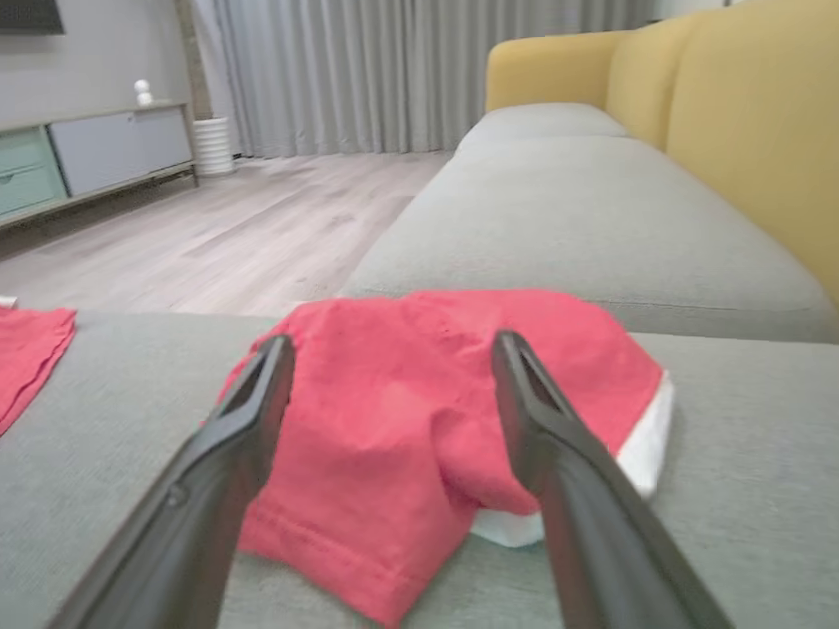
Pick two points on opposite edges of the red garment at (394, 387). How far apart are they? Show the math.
Physical size ≈ 13.2 cm
Endpoints: (328, 301), (488, 507)
Size in the image = √((488 − 328)² + (507 − 301)²) = 261 px
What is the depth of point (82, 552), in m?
0.218
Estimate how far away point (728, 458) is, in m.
0.242
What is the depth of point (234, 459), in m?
0.077
